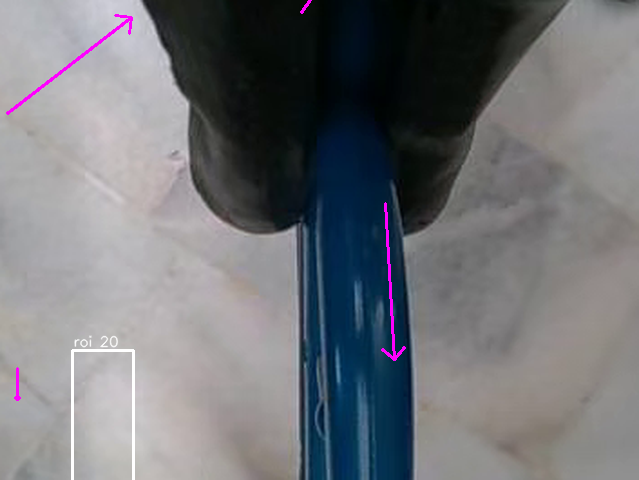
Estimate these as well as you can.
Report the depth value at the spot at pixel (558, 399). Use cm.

The camera sees the spot at pixel (558, 399) at a depth of 68.4 centimetres.

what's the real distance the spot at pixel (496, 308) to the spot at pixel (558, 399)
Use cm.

As the crow flies, the spot at pixel (496, 308) to the spot at pixel (558, 399) is 10.9 centimetres.

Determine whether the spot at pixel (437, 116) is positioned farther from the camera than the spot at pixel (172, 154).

nope

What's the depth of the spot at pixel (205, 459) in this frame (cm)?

Looking through the camera, the spot at pixel (205, 459) is about 67.9 centimetres away.

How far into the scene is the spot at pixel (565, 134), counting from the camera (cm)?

The camera depth at the spot at pixel (565, 134) is 65.4 centimetres.

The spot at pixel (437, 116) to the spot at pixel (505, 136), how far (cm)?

Going straight from the spot at pixel (437, 116) to the spot at pixel (505, 136) covers 60.1 centimetres.

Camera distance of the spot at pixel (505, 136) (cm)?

In camera coordinates, the spot at pixel (505, 136) has a depth of 65.1 centimetres.

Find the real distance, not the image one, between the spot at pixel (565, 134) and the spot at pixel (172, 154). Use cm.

In the real scene, the spot at pixel (565, 134) and the spot at pixel (172, 154) are separated by 35.6 centimetres, point to point.

